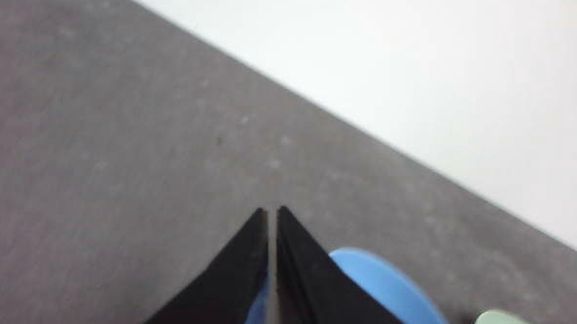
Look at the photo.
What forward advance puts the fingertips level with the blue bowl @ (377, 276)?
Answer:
20.5 centimeters.
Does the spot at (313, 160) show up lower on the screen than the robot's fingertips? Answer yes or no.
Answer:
No.
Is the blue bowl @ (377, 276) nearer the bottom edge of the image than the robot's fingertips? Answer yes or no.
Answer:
Yes.
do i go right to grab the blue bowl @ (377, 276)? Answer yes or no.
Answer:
Yes.
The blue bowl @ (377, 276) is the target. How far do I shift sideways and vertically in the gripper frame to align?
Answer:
Right: 8.9 centimeters, down: 19.5 centimeters.
